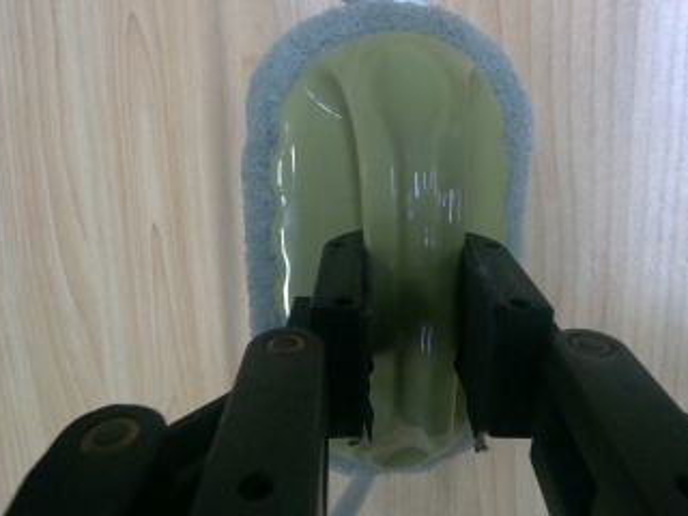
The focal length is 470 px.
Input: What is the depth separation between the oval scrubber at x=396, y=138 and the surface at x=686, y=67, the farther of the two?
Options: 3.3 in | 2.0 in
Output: 2.0 in
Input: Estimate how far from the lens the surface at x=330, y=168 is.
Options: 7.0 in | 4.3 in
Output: 4.3 in
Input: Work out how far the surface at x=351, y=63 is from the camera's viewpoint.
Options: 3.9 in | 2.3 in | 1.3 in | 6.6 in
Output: 3.9 in
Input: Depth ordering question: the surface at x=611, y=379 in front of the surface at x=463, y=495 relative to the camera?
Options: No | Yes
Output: Yes
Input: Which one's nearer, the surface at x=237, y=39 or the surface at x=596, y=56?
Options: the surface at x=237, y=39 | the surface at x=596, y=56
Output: the surface at x=596, y=56
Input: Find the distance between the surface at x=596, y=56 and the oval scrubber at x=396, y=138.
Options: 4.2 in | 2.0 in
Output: 4.2 in
